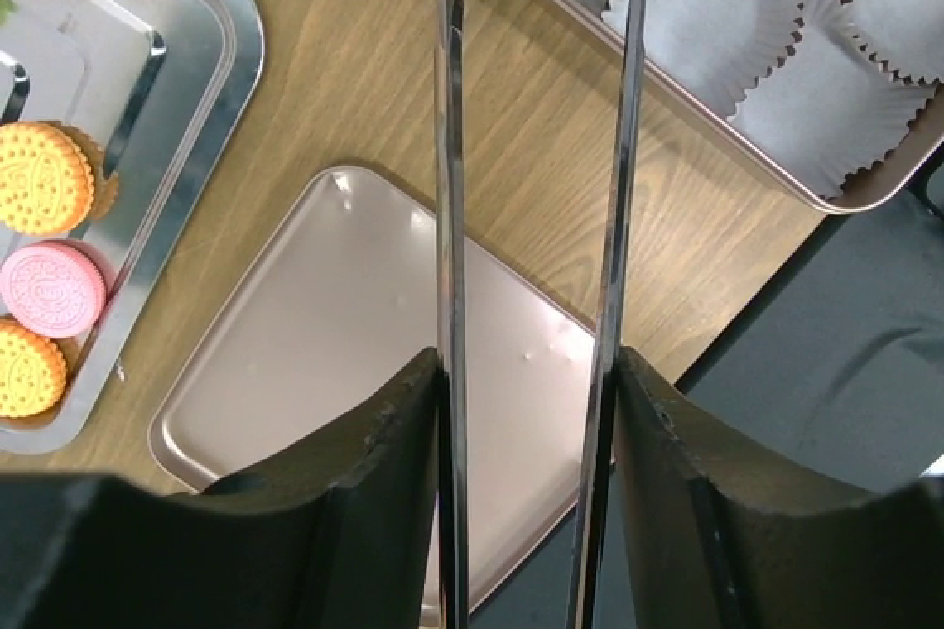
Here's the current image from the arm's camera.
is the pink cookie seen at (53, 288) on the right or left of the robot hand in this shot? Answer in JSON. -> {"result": "left"}
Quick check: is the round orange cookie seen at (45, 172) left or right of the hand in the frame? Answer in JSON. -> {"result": "left"}
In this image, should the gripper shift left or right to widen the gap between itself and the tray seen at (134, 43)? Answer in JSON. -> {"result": "right"}
